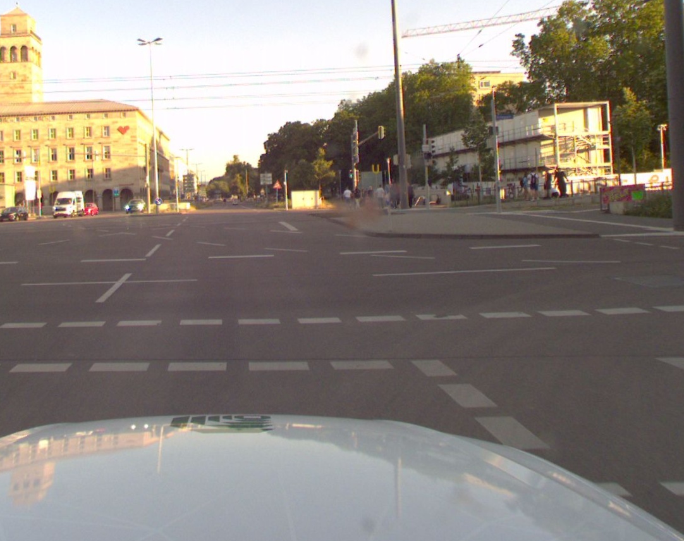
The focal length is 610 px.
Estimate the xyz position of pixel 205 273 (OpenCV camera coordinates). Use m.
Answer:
(-2.47, 0.08, 10.80)

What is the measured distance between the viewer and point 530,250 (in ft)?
44.9

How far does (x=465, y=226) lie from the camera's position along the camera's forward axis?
60.1 feet

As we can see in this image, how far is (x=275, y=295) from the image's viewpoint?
8.76 metres

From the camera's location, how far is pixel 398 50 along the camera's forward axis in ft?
122

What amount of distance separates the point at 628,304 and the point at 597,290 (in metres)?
0.80

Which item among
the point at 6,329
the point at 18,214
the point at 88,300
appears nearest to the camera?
the point at 6,329

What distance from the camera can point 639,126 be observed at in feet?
135

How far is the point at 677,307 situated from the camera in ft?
26.8

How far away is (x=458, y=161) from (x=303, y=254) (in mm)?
62114

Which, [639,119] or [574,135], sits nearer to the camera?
[639,119]

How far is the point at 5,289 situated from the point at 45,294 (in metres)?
1.08

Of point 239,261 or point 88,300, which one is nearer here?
point 88,300

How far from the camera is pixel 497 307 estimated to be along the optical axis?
811 cm

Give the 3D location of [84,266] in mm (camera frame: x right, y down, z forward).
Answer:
(-5397, -19, 12121)

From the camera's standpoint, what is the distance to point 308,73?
26.8m

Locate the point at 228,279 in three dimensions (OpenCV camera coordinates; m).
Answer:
(-1.95, 0.16, 10.20)

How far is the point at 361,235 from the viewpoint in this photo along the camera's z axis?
18.1 metres

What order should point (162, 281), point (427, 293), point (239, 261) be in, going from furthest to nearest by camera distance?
point (239, 261)
point (162, 281)
point (427, 293)

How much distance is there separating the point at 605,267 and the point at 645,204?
14.0 m

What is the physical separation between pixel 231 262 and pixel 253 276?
2.31 metres

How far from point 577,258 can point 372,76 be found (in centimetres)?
2050

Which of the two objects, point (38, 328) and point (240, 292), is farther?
point (240, 292)
